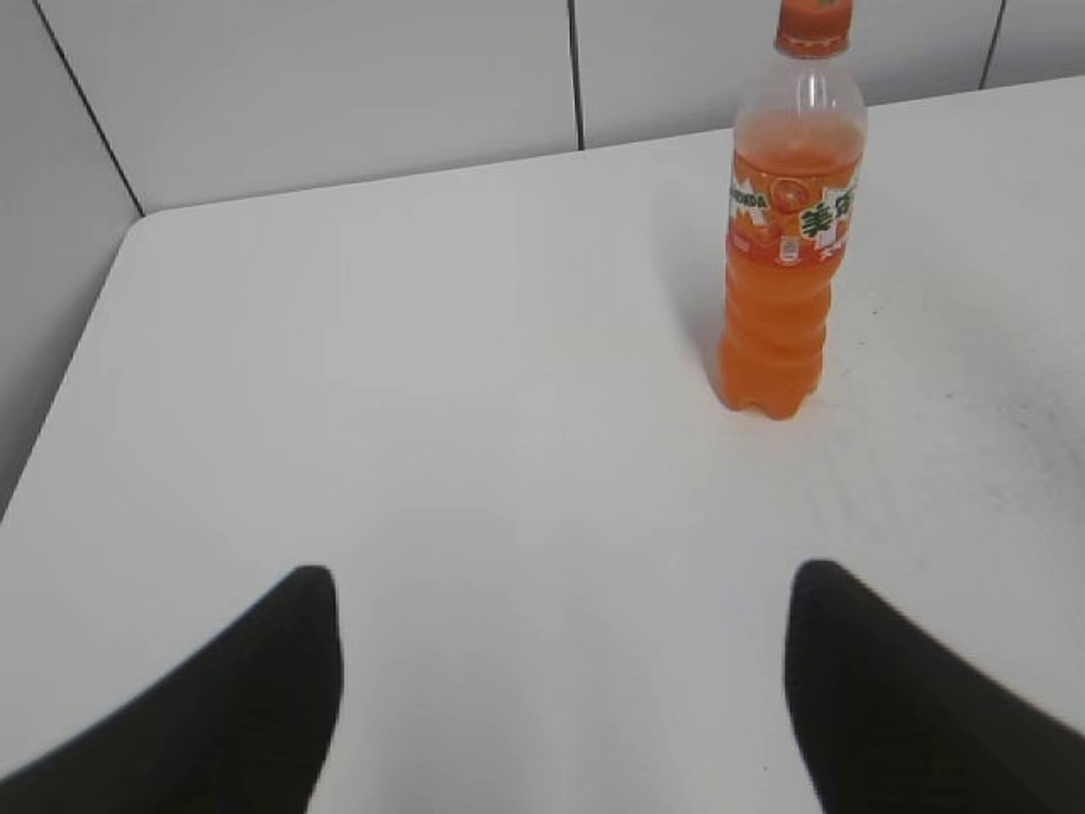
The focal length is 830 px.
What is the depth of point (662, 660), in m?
0.407
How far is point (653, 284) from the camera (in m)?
0.609
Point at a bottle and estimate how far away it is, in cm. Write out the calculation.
Pixel: (789, 236)
Opposite edges: (730, 203), (851, 212)
Size in pixels = √((851 - 730)² + (212 - 203)²) = 121 px
True size ≈ 5.9 cm
Depth = focal length · true size / size in pixels = 830 · 5.9 / 121 = 40.5 cm
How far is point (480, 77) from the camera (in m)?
0.709
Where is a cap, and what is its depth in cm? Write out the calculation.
Pixel: (814, 26)
Opposite edges: (777, 29), (850, 29)
Size in pixels = 850 - 777 = 73 px
True size ≈ 3.0 cm
Depth = focal length · true size / size in pixels = 830 · 3.0 / 73 = 34.1 cm
